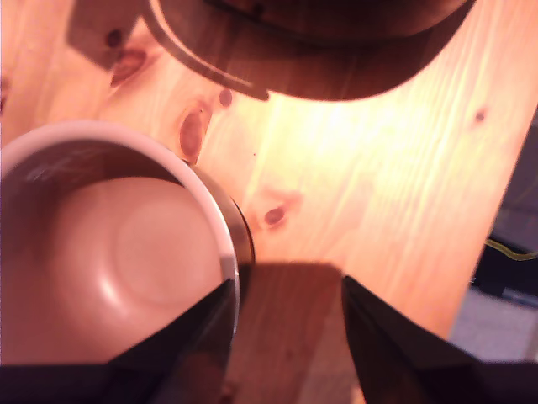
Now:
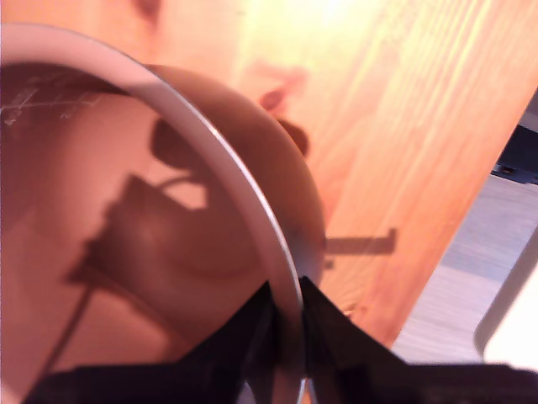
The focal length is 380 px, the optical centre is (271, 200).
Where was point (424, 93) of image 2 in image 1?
[398, 213]
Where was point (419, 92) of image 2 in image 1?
[394, 212]
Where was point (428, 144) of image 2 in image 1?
[407, 255]
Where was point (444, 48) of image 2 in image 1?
[410, 179]
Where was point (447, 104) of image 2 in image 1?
[419, 223]
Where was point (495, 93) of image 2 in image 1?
[460, 214]
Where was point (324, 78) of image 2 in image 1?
[316, 200]
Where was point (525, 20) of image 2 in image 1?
[476, 158]
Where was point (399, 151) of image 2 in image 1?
[383, 261]
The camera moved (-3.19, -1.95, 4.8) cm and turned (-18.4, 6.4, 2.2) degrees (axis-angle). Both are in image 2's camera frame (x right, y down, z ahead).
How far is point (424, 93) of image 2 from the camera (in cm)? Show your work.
Same point in image 1: (398, 213)
Lens distortion: small
Corrected for the turn = (398, 213) rotated by (18.4, -6.4, -2.2) degrees = (354, 85)
Shift in x = 354 - 424 = -70 px
Pixels from centre = 354 - 271 = 83 px
Depth = (focal length * move right - pixels from centre * move ahead) / shift = (380 * (-3.19) - 83 * 4.8) / (-70) = (-1212.2 - 398.4) / (-70) = -1610.6 / (-70) = 23.0 cm
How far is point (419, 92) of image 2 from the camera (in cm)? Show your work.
Same point in image 1: (394, 212)
Lens distortion: small
Corrected for the turn = (394, 212) rotated by (18.4, -6.4, -2.2) degrees = (351, 84)
Shift in x = 351 - 419 = -68 px
Pixels from centre = 351 - 271 = 80 px
Depth = (focal length * move right - pixels from centre * move ahead) / shift = (380 * (-3.19) - 80 * 4.8) / (-68) = (-1212.2 - 384) / (-68) = -1596.2 / (-68) = 23.5 cm
